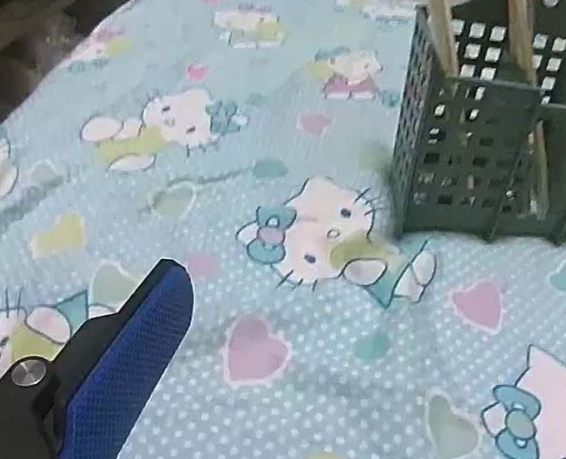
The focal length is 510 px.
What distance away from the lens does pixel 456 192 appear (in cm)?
28.4

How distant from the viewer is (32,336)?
0.734 feet

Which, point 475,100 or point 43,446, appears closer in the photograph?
point 43,446

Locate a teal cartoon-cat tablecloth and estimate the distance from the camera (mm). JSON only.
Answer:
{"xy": [247, 347], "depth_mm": 235}

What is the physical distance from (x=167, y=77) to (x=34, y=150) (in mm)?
146

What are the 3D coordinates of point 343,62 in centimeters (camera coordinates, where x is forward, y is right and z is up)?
(47.9, 5.7, 16.2)

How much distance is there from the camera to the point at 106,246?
0.904ft

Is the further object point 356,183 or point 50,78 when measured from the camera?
point 50,78

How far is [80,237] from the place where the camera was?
0.912ft

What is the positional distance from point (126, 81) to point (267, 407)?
0.32 meters

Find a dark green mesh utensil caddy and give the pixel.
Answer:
[538,147]

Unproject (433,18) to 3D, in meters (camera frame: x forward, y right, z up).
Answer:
(0.214, 0.067, 0.096)

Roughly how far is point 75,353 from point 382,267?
213mm

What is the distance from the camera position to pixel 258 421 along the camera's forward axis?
8.18 inches

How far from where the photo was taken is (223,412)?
0.21 meters

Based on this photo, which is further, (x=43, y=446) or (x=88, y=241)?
(x=88, y=241)

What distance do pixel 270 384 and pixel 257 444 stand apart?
0.101 ft

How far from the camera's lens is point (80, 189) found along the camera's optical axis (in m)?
0.31

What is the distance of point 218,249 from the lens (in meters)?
0.28
